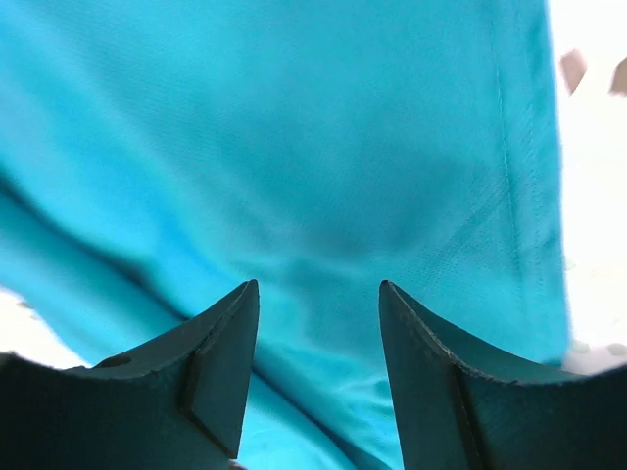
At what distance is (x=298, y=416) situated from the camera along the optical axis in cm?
24.5

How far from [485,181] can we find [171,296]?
16.6cm

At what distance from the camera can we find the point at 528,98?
0.129 m

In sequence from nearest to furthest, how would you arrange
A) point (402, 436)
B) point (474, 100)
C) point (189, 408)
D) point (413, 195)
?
point (189, 408) → point (402, 436) → point (474, 100) → point (413, 195)

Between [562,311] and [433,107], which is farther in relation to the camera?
[562,311]

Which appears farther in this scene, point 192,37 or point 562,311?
point 562,311

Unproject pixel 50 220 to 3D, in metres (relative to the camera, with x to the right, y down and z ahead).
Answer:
(-0.136, -0.010, 0.192)

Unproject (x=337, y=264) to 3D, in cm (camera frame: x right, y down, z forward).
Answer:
(0.8, 1.1, 18.4)

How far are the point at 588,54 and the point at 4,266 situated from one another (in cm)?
26.0

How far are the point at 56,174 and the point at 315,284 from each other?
135 mm

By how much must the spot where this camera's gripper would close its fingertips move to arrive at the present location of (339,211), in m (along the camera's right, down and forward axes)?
(0.009, -0.031, 0.018)

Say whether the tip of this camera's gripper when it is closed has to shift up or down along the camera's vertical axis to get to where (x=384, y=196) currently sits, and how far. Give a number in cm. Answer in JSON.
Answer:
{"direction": "up", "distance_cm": 3.6}

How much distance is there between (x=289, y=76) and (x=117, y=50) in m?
0.067

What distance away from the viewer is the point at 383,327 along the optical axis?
0.140m

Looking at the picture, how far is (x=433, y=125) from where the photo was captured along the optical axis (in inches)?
5.53

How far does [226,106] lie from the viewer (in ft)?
0.494

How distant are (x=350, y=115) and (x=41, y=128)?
5.42 inches

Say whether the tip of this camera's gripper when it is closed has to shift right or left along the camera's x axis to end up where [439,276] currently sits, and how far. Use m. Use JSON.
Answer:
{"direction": "right", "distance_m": 0.056}

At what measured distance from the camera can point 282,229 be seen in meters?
0.178

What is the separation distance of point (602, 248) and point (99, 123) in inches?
8.45

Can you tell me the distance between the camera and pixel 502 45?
12.2cm

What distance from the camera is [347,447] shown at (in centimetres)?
26.2

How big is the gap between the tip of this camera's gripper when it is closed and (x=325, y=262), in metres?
0.036

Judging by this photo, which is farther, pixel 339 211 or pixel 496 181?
pixel 339 211

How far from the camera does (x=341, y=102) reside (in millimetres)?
142

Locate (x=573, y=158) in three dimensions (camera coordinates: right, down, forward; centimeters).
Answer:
(9.1, -3.0, 13.7)

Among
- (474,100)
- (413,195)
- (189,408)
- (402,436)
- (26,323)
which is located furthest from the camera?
(26,323)
